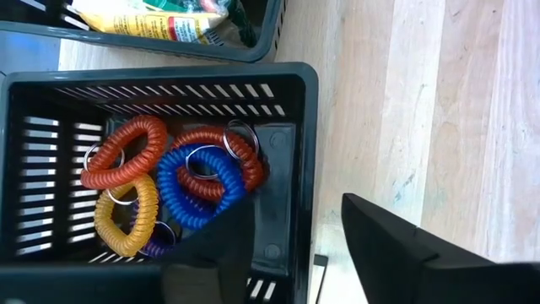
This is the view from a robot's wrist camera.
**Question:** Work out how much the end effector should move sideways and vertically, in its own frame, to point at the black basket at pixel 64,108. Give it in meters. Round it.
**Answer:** Left by 0.16 m, up by 0.02 m

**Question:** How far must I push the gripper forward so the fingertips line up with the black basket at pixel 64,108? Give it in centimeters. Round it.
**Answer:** 10 cm

